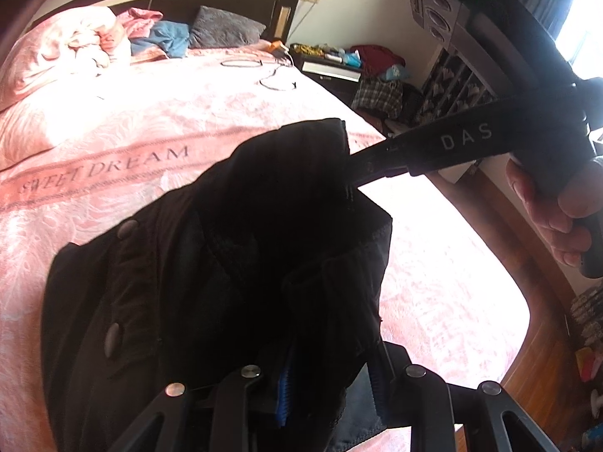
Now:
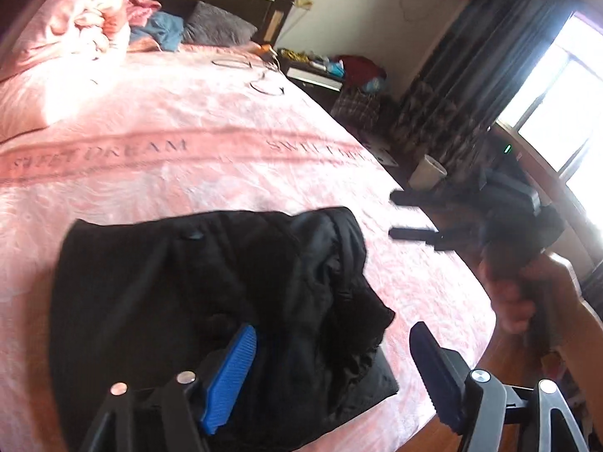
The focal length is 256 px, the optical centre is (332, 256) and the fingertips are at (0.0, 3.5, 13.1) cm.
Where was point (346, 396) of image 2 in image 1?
[337, 430]
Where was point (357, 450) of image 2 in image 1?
out of view
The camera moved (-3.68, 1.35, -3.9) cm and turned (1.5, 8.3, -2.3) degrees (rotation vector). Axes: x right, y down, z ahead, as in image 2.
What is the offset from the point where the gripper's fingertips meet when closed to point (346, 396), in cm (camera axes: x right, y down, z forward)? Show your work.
In image 1: (337, 430)
Lens distortion: large, but it has little effect on this depth
With the camera's turn undone = (337, 430) rotated by (-1.5, -8.3, 2.3) degrees = (292, 441)
Shift in x = 292 - 346 = -54 px
Pixels from centre = 292 - 332 = -40 px
Depth = (focal length * move right - pixels from centre * move ahead) / shift = (256 * (-3.68) - (-40) * (-3.9)) / (-54) = (-942.08 - 156) / (-54) = -1098.08 / (-54) = 20.3 cm
Right of the camera ≈ 1.2 cm
Down from the camera ≈ 12.4 cm
Offset = (right, down, depth) - fingertips = (1.2, 12.4, 20.3) - (0.0, 3.5, 13.1) = (1.2, 8.9, 7.2) cm
Would closing now pinch that exact spot? no
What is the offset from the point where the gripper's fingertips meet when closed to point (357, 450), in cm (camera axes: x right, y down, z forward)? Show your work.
In image 1: out of view, so can't triangulate
Depth ≈ 20.8 cm
Right of the camera ≈ 2.5 cm
Down from the camera ≈ 20.2 cm
Offset = (right, down, depth) - fingertips = (2.5, 20.2, 20.8) - (0.0, 3.5, 13.1) = (2.5, 16.7, 7.7) cm
Would closing now pinch that exact spot? no
